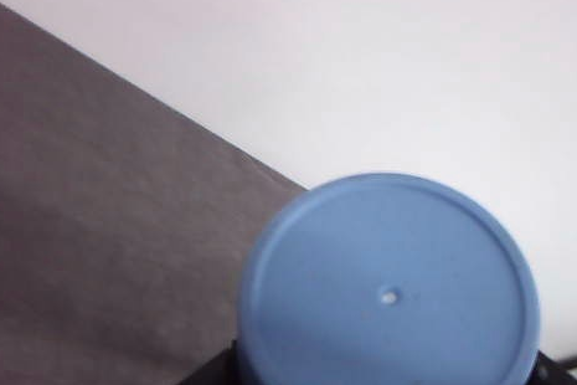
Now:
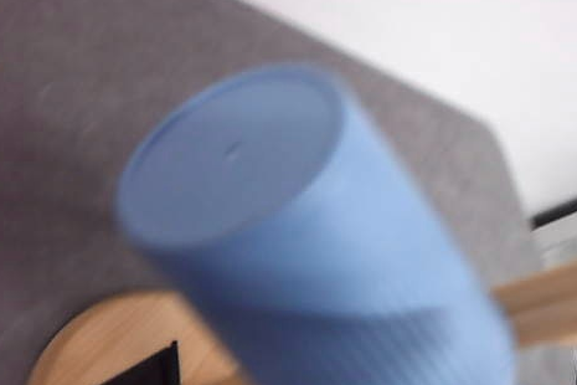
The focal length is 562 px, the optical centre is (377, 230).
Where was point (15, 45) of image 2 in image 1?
[113, 214]
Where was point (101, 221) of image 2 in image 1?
[152, 366]
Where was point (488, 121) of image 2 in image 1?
hidden
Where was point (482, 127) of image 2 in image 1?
hidden
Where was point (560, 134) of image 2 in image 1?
hidden
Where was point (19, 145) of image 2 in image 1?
[103, 297]
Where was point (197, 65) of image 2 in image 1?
[242, 234]
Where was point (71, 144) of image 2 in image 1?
[141, 298]
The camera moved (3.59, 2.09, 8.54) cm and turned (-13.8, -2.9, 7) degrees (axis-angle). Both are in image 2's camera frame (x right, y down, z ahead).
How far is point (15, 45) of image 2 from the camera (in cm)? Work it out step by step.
Same point in image 1: (113, 214)
Lens distortion: small
Without the rotation = (113, 214) rotated by (13.8, 2.9, -7) degrees = (132, 109)
Shift in x = 132 - 15 = 117 px
Pixels from centre = 132 - 377 = -245 px
Depth = (focal length * move right - pixels from centre * move ahead) / shift = (562 * 3.59 - (-245) * 8.54) / 117 = (2017.58 - (-2092.3)) / 117 = 4109.88 / 117 = 35.1 cm
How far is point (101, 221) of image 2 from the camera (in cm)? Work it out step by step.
Same point in image 1: (152, 366)
Lens distortion: small
Without the rotation = (152, 366) rotated by (13.8, 2.9, -7) degrees = (200, 250)
Shift in x = 200 - 101 = 99 px
Pixels from centre = 200 - 377 = -177 px
Depth = (focal length * move right - pixels from centre * move ahead) / shift = (562 * 3.59 - (-177) * 8.54) / 99 = (2017.58 - (-1511.58)) / 99 = 3529.16 / 99 = 35.6 cm
